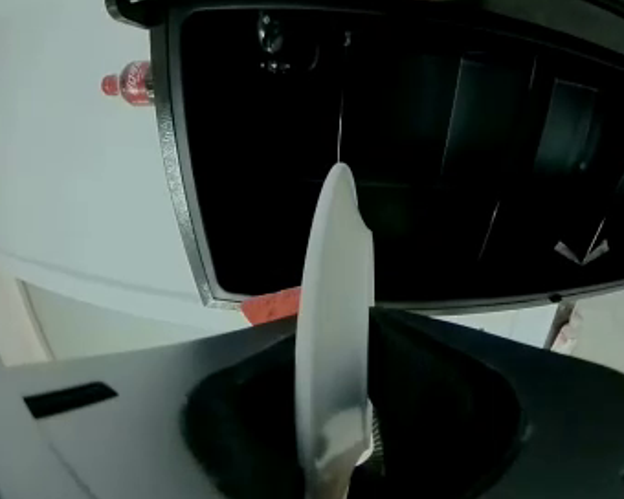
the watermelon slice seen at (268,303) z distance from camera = 16.3 centimeters
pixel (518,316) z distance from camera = 74.4 centimeters
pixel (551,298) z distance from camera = 34.8 centimeters
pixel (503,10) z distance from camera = 11.7 centimeters
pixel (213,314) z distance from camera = 92.0 centimeters
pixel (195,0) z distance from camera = 16.1 centimeters
